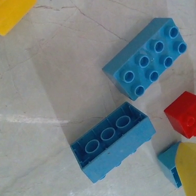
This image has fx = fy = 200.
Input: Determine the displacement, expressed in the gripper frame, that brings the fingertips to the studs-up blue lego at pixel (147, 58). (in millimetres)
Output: 45 mm to the right, 20 mm up, 71 mm forward.
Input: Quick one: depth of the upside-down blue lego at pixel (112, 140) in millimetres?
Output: 158 mm.
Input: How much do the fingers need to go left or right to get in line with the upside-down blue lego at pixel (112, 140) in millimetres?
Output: 21 mm to the right.
